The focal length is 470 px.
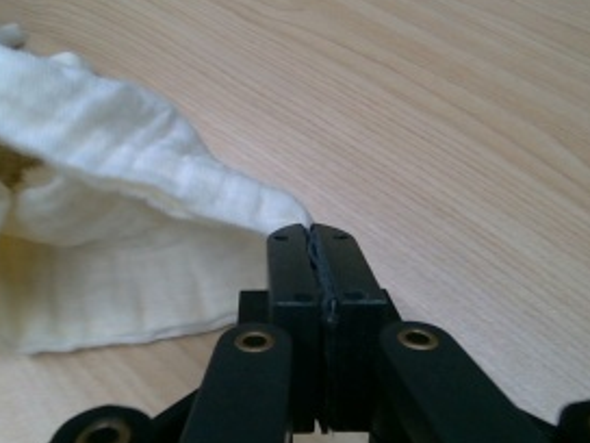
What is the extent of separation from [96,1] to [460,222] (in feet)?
0.715

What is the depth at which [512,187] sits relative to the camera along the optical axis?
0.570ft

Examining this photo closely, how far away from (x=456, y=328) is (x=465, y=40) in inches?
5.44

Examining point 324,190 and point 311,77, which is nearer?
point 324,190

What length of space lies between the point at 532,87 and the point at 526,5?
0.057 meters

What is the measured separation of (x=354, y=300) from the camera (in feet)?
0.249

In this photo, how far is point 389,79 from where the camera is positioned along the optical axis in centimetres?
20.6

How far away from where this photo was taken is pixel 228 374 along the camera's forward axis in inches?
2.40

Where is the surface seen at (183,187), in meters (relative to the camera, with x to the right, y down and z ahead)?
(-0.029, -0.009, 0.122)

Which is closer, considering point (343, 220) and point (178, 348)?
point (178, 348)

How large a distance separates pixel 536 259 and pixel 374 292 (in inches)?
4.09

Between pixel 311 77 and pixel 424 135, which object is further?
pixel 311 77

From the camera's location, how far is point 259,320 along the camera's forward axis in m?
0.081

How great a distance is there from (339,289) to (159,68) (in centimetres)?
17.4

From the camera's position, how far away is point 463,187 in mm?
174

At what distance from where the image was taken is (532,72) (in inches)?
8.09

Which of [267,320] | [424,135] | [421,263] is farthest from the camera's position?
[424,135]

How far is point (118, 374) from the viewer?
14.0 centimetres

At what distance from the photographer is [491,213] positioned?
0.551 feet

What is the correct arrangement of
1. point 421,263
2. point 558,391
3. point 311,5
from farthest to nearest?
point 311,5 → point 421,263 → point 558,391

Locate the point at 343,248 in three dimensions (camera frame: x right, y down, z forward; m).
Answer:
(0.009, 0.005, 0.093)

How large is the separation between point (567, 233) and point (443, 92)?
0.075m

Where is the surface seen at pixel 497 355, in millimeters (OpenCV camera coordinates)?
(60, 39, 142)
